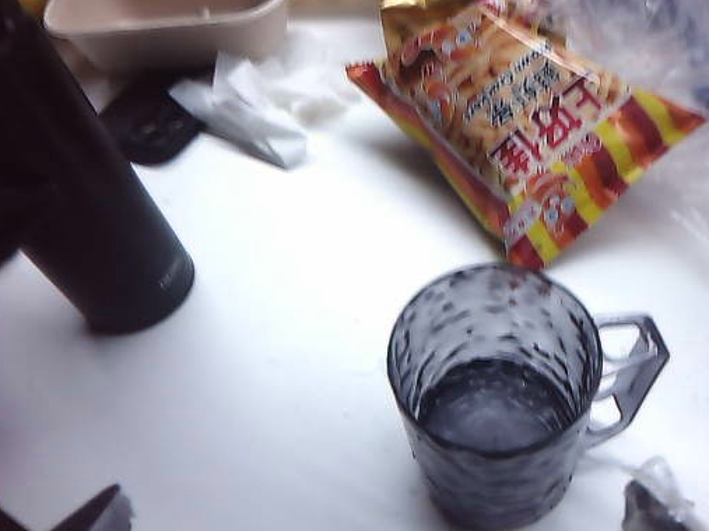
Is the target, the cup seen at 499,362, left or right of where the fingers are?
right
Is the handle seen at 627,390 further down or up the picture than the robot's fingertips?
up
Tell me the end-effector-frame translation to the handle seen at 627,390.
8.8 cm right, 11.8 cm down, 13.9 cm forward
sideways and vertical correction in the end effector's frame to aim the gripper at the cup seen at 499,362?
3.5 cm right, 12.4 cm down
